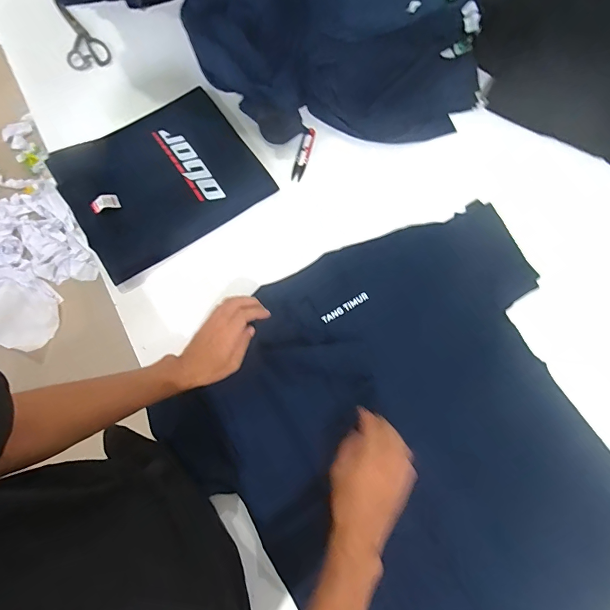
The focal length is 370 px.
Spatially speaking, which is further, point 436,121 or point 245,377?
point 436,121

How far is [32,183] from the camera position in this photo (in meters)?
1.71

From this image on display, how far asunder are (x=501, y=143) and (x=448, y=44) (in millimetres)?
240

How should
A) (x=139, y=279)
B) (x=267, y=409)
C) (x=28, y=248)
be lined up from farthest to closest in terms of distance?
(x=28, y=248) > (x=139, y=279) > (x=267, y=409)

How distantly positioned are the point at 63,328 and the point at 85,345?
0.13 metres

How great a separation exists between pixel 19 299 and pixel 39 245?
0.25 metres

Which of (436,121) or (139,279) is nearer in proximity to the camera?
(139,279)

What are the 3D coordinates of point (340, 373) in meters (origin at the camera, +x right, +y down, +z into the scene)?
(0.055, 0.106, 0.570)

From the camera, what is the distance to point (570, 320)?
26.22 inches

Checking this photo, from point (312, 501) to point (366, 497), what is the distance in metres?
0.10

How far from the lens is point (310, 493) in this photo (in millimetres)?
513

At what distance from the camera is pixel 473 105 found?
74.9 centimetres

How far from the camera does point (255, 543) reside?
52.8 cm

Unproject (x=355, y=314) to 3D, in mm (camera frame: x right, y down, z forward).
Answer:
(84, 15, 619)

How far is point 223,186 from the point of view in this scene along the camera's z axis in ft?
2.28

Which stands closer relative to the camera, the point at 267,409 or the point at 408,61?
the point at 267,409

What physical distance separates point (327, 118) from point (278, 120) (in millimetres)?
98

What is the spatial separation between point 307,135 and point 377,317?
1.265 ft

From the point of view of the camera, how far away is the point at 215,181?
696 millimetres

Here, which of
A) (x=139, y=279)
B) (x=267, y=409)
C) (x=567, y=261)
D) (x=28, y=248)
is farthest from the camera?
(x=28, y=248)

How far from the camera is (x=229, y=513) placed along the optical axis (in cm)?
54.0

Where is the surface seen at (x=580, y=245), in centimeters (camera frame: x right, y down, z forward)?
(53.8, -11.6, 72.5)

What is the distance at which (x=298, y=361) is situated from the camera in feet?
1.91
